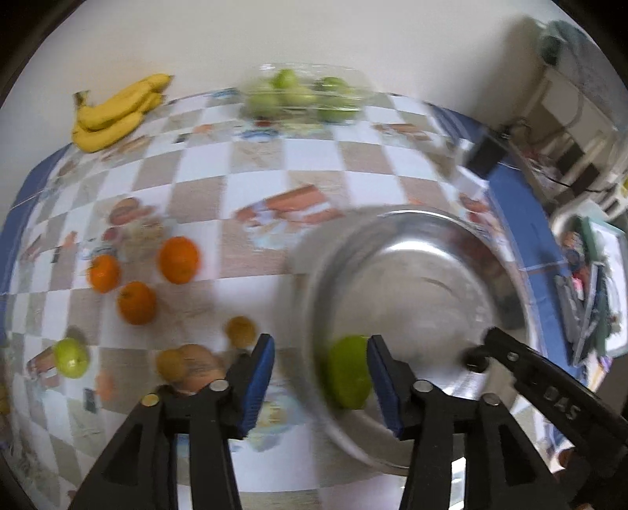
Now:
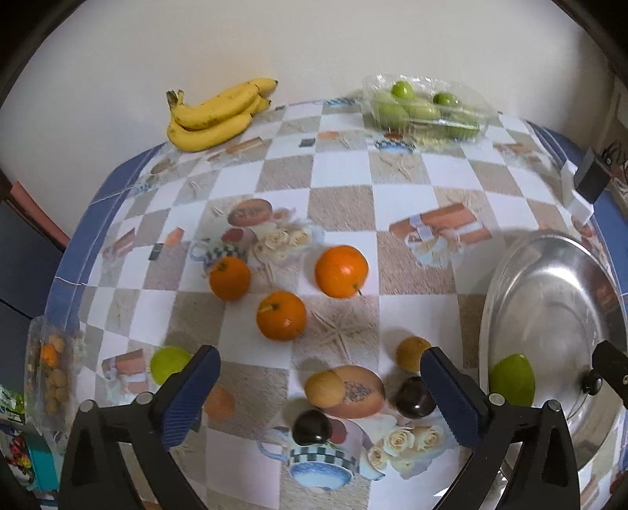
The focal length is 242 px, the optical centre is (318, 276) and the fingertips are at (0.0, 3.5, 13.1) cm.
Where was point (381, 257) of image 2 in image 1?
[222, 243]
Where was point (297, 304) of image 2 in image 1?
[144, 292]
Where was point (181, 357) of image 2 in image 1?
[72, 346]
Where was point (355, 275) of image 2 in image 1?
[187, 262]
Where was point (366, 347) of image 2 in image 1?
[205, 327]
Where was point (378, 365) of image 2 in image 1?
[215, 343]
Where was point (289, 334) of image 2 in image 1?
[143, 319]
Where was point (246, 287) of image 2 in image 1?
[115, 281]
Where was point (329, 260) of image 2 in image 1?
[168, 250]
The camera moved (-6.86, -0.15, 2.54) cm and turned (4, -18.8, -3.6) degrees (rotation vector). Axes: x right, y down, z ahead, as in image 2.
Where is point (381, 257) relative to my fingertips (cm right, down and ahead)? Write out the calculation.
In image 1: (222, 243)
Lens distortion: too large to triangulate
Depth ≈ 19.9 cm
Right of the camera = (x − centre x) × depth ÷ focal length = (381 − 318) × 19.9 ÷ 242 = 5.2 cm
Down from the camera = (y − centre y) × depth ÷ focal length = (257 − 276) × 19.9 ÷ 242 = -1.6 cm
Offset = (right, down, depth) − fingertips = (5.2, -1.6, 19.9) − (0.0, 3.5, 13.1) = (5.2, -5.1, 6.8) cm
Between the fingers? no
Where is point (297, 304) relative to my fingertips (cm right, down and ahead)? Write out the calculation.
In image 1: (144, 292)
Lens distortion: too large to triangulate
Depth ≈ 16.9 cm
Right of the camera = (x − centre x) × depth ÷ focal length = (297 − 318) × 16.9 ÷ 242 = -1.5 cm
Down from the camera = (y − centre y) × depth ÷ focal length = (304 − 276) × 16.9 ÷ 242 = 2.0 cm
Offset = (right, down, depth) − fingertips = (-1.5, 2.0, 16.9) − (0.0, 3.5, 13.1) = (-1.5, -1.5, 3.8) cm
Between the fingers? no
